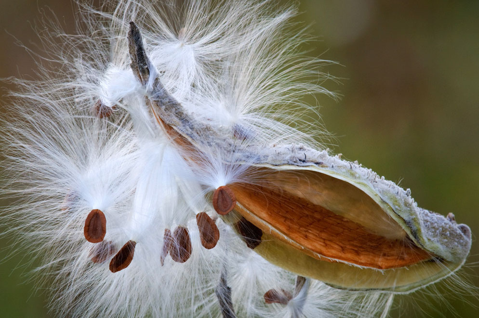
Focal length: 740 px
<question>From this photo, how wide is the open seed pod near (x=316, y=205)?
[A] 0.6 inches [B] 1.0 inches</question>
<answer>[B]</answer>
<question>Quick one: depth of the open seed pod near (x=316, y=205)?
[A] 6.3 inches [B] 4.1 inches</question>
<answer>[A]</answer>
